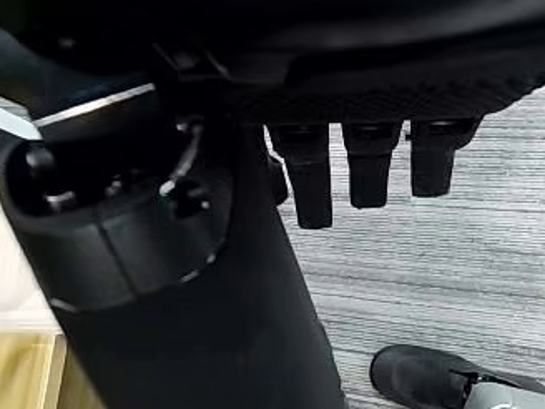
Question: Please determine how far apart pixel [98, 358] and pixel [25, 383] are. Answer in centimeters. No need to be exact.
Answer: 35 centimeters.

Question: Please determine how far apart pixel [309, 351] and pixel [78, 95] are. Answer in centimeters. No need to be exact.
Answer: 5 centimeters.

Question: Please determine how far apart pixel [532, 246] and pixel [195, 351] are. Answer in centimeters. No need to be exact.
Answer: 55 centimeters.

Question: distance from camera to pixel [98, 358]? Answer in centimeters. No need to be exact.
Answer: 7 centimeters.

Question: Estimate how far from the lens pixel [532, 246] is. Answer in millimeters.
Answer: 536 millimeters.

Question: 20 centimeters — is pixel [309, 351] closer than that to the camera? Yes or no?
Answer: Yes.

